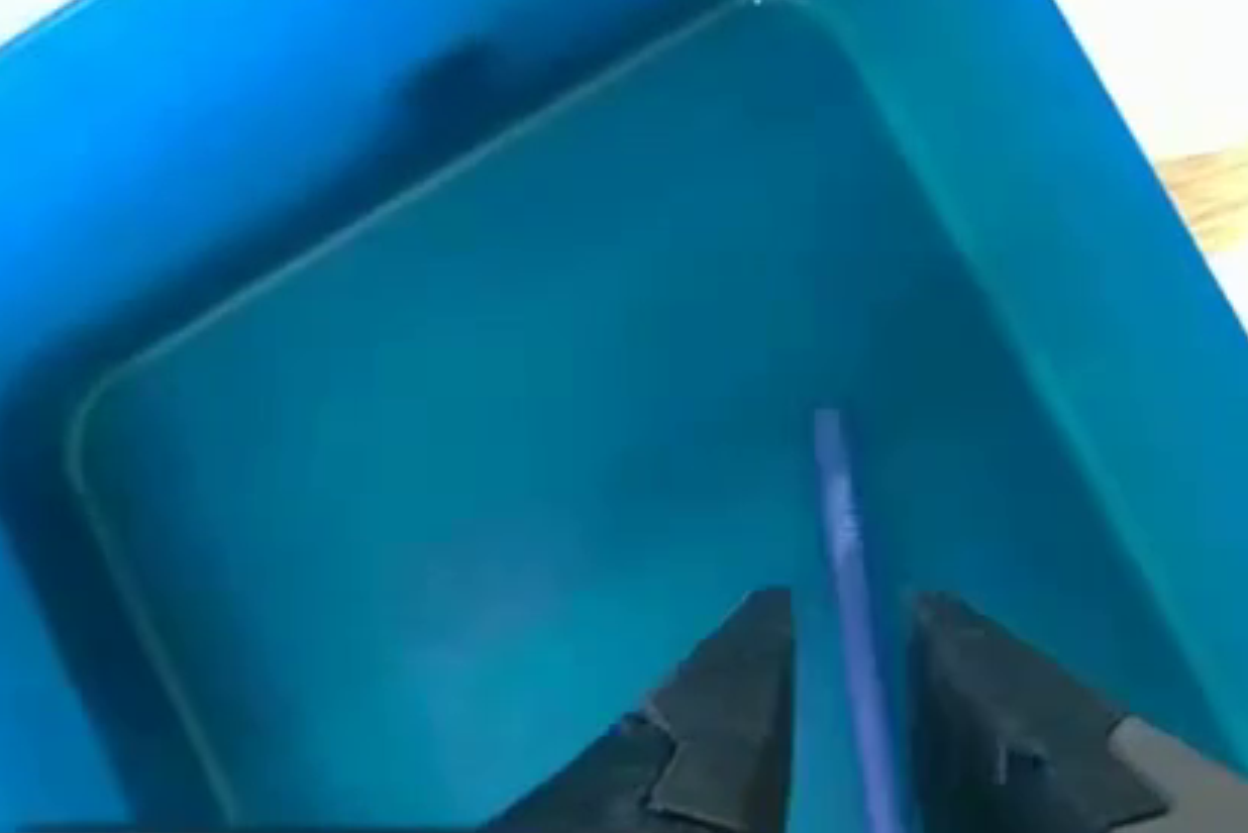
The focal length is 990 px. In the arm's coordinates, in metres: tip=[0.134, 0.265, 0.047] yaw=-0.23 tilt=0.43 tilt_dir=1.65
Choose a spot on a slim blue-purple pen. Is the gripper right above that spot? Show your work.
Slim blue-purple pen: at (852, 595)
Spot straight below the gripper: (882, 598)
Gap right in the picture ≈ -0.004 m
Gap up in the picture ≈ 0.001 m
Picture right, in the arm's axes = (cos(yaw), sin(yaw)) = (cos(-0.23), sin(-0.23)) = (0.974, -0.228)
Picture up, in the arm's axes = (-sin(yaw), cos(yaw)) = (0.228, 0.974)
Move = gap right * picture right + gap up * picture up = -0.004 * (0.974, -0.228) + 0.001 * (0.228, 0.974) = (-0.004, 0.002) m
New position = tip + move = (0.134, 0.265) + (-0.004, 0.002) = (0.130, 0.267) m
Length of the move = sqrt((-0.004)^2 + 0.002^2) = 0.004 m
Lined up (within 0.02 m)? 0.004 < 0.02, so yes
